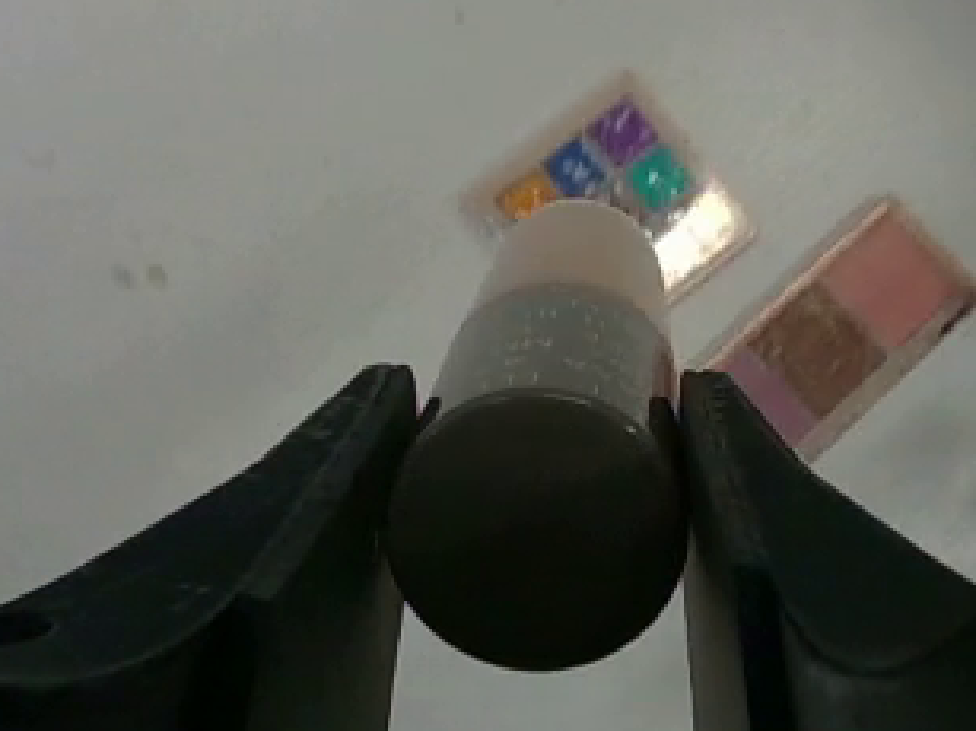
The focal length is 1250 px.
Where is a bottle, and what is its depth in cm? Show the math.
Position in the image: (535, 484)
Opposite edges: (418, 435), (669, 435)
Apparent size = 669 − 418 = 251 px
Real size ≈ 2.3 cm
Distance = focal length × real size / apparent size = 1250 × 2.3 / 251 = 11.5 cm
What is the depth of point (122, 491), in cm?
40.5
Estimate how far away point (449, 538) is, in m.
0.116
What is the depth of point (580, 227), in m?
0.185
